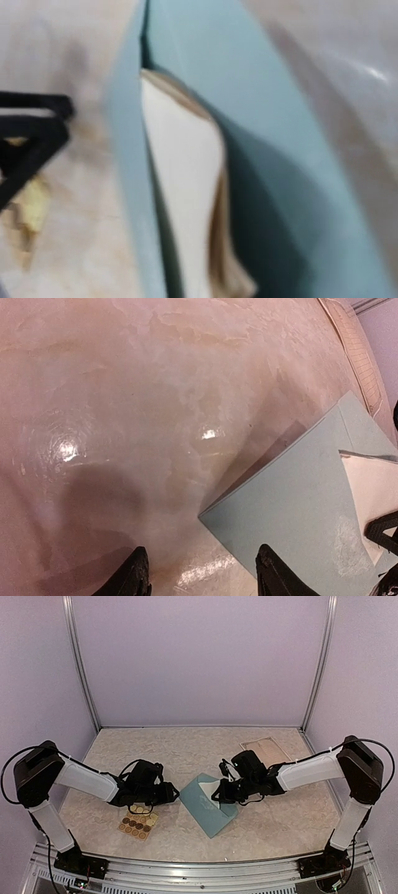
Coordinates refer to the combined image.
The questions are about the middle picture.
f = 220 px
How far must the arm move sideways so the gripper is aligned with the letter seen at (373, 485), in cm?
13.5 right
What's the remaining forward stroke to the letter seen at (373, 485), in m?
0.043
